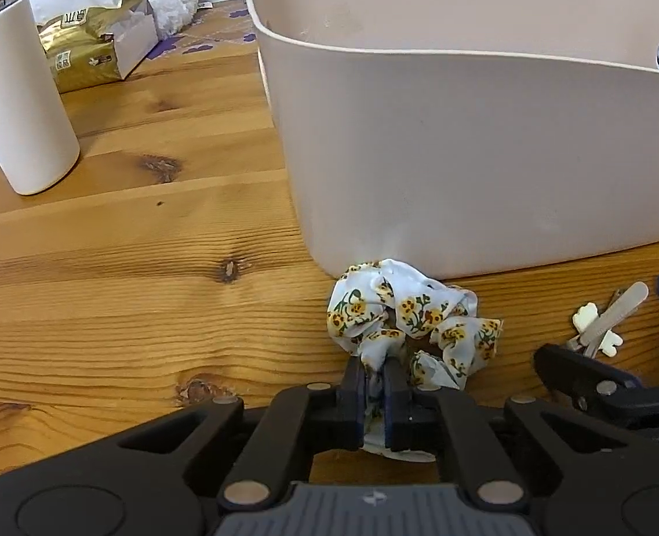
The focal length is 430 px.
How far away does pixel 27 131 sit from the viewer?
23.0 cm

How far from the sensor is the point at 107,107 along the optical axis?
0.336 meters

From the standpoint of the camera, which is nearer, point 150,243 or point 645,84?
point 645,84

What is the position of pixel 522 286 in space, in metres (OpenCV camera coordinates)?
(0.092, 0.009, 0.193)

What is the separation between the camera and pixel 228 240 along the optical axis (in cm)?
22.3

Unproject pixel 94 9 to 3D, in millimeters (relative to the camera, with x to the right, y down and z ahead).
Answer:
(-251, -262, 340)

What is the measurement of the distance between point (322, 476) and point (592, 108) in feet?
0.512

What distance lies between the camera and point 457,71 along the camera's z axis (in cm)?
9.9

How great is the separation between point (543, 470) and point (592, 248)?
0.507 ft

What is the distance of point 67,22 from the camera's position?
0.343m

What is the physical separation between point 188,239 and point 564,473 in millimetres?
209

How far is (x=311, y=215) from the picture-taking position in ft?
0.537

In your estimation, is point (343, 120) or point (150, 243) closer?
point (343, 120)

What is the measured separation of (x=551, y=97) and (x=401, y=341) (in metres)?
0.095

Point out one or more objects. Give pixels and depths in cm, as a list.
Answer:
- floral fabric scrunchie (414, 325): 15.2 cm
- beige plastic storage bin (490, 163): 12.9 cm

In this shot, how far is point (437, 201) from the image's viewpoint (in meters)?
0.143

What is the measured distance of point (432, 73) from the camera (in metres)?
0.100

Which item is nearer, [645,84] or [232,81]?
[645,84]
